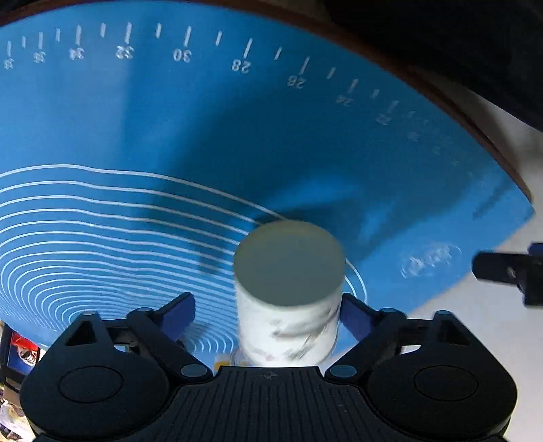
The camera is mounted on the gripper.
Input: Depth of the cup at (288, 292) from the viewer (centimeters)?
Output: 9.2
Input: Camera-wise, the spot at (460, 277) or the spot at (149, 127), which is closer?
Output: spot at (149, 127)
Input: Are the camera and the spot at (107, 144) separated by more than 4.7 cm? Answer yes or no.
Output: yes
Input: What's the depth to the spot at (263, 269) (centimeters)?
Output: 9.8
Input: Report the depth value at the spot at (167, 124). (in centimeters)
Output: 7.9
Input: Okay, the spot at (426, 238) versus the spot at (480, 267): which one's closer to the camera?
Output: spot at (480, 267)
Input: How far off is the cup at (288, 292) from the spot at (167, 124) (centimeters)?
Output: 7.6
